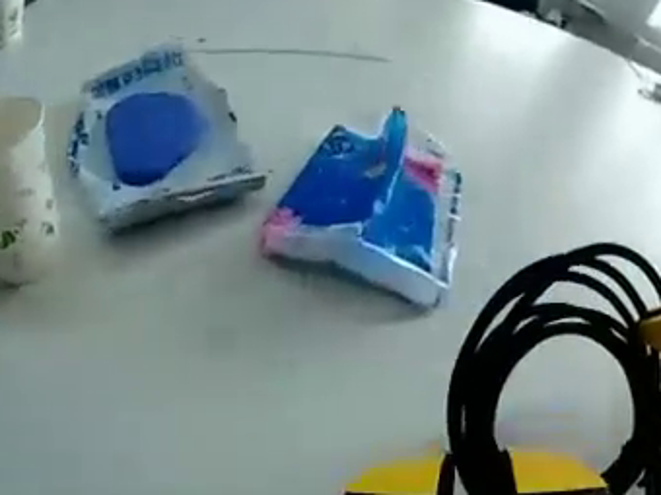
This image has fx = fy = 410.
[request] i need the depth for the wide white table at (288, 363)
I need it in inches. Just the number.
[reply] 7.3
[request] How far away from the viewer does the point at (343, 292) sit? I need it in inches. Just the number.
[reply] 8.6
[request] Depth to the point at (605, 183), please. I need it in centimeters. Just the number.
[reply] 35.0
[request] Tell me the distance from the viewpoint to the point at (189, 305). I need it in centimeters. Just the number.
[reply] 20.1
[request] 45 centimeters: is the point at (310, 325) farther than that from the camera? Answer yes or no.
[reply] no
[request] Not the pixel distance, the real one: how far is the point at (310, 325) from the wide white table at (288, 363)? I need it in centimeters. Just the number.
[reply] 2.4
